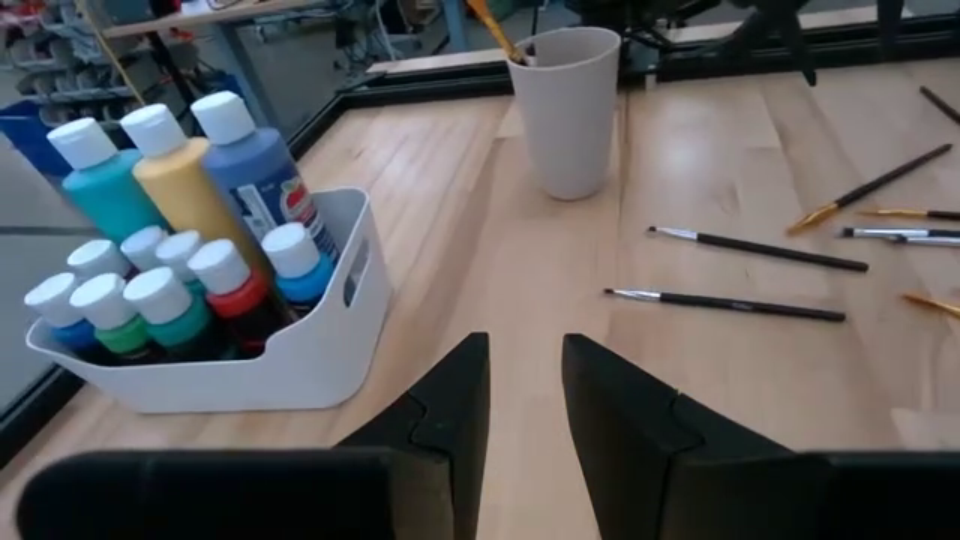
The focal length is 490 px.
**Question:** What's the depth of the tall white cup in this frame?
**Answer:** Roughly 13.5 in

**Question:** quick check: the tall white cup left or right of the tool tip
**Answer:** Right

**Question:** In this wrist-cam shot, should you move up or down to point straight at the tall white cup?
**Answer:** Up

